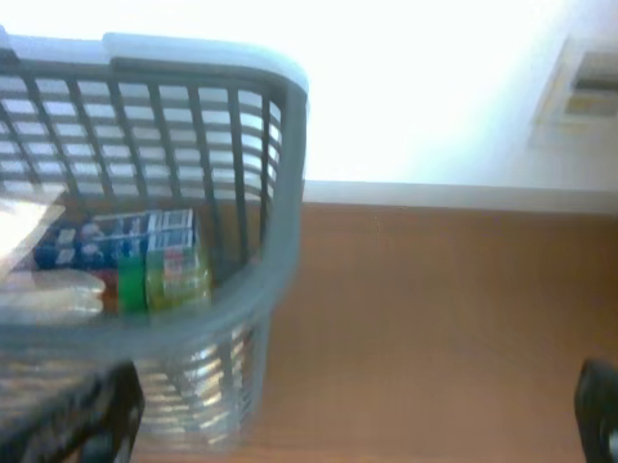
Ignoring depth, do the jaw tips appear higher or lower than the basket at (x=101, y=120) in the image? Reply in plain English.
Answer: In the image, the jaw tips appear lower than the basket at (x=101, y=120).
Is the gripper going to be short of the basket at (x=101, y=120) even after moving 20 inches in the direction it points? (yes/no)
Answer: No.
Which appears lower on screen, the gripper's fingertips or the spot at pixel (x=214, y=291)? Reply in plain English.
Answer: The gripper's fingertips are lower in the image.
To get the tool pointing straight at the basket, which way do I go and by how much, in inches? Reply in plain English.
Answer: In the wrist camera view, aligning the jaws with the basket takes a move of 10.2 inches left and 0.0 inches up.
